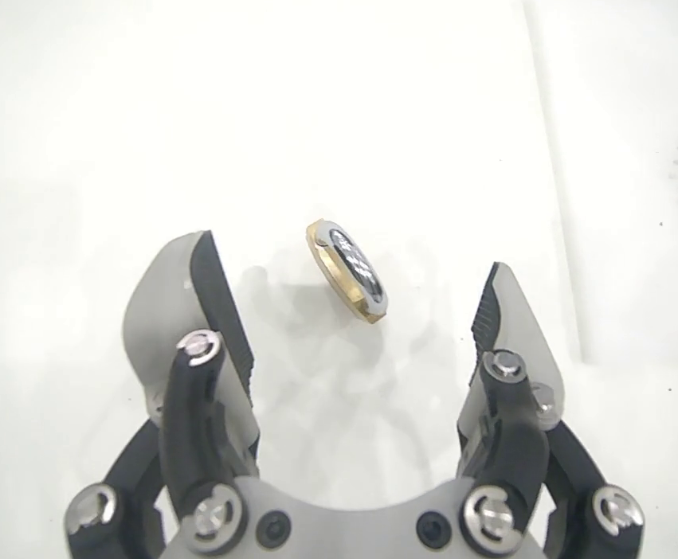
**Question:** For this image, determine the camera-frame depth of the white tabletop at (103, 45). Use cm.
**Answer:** 17

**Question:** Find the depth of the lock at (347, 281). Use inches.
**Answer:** 6

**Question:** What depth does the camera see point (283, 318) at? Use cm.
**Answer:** 17

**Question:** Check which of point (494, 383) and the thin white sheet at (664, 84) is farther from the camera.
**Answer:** thin white sheet at (664, 84)

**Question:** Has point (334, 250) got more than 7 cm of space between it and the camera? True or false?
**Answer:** True

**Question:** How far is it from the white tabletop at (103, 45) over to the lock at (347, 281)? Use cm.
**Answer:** 16

